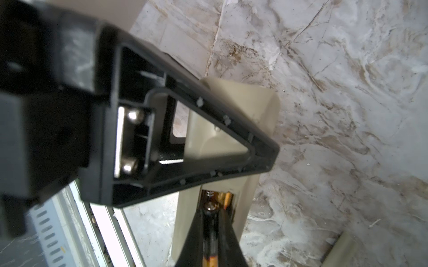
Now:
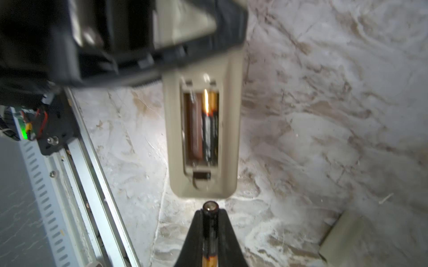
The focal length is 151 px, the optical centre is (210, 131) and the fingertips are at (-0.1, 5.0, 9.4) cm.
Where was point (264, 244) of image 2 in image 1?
[273, 261]
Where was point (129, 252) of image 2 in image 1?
out of view
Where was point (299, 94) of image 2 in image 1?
[313, 127]
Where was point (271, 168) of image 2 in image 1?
[284, 192]
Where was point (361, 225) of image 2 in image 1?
[355, 244]
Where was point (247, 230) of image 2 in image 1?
[259, 248]
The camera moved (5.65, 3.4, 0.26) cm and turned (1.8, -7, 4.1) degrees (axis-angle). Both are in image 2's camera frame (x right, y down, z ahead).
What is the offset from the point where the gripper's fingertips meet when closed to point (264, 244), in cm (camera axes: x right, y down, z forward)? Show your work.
Same point in image 1: (273, 261)
Lens distortion: small
Corrected for the turn = (273, 261) rotated by (-1.8, 7, -4.1) degrees = (309, 273)
Disparity in x = 309 - 264 = 45 px
Pixels from centre = 309 - 210 = 99 px
Depth = (focal length * move right - pixels from centre * move ahead) / disparity = (151 * 5.65 - 99 * 0.26) / 45 = (853.15 - 25.74) / 45 = 827.41 / 45 = 18.4 cm
Right of the camera ~ 6.6 cm
Down from the camera ~ 13.0 cm
From the fingertips = (right, down, depth) - fingertips = (6.6, 13.0, 18.4) - (-0.1, 5.0, 9.4) = (6.7, 8.0, 9.0) cm
If I closed now, would that point be between the fingertips? no
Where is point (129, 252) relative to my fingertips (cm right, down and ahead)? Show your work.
Same point in image 1: out of view, so can't triangulate
Depth by eye ~ 21.4 cm
Right of the camera ~ -11.5 cm
Down from the camera ~ 16.2 cm
From the fingertips = (right, down, depth) - fingertips = (-11.5, 16.2, 21.4) - (-0.1, 5.0, 9.4) = (-11.4, 11.2, 12.0) cm
If I closed now, would that point be between the fingertips? no
